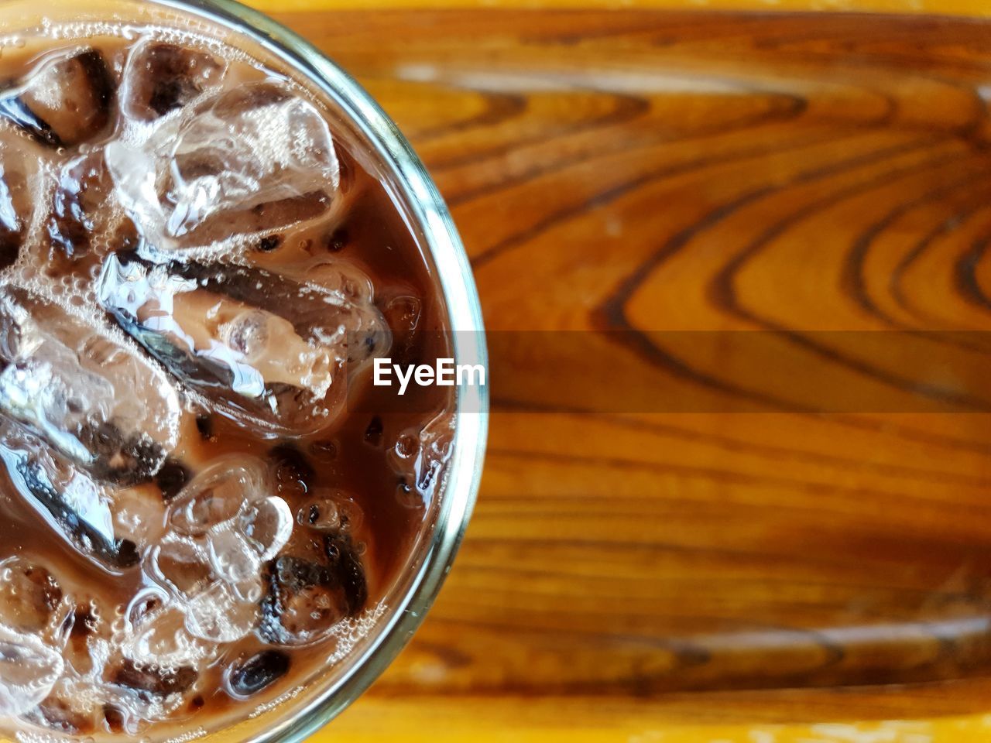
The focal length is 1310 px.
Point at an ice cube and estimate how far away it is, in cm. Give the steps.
Pixel: (247, 337)
Edge pixels: (98, 287), (356, 371)
Size in pixels = sqrt((356 - 98)^2 + (371 - 287)^2) = 271 px
Actual size ≈ 2.9 cm
Distance = focal length * actual size / size in pixels = 1310 * 2.9 / 271 = 14.0 cm
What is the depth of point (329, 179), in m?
0.144
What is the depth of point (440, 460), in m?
0.147
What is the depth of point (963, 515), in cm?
18.4
